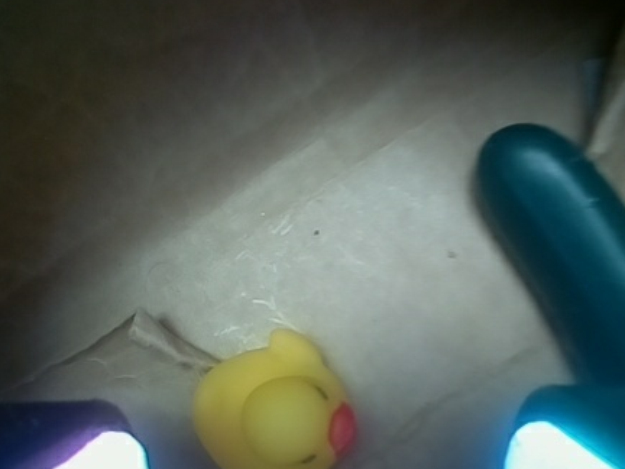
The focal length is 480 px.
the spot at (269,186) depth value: 12.3 centimeters
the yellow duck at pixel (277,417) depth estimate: 9.7 centimeters
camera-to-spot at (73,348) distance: 11.9 centimeters
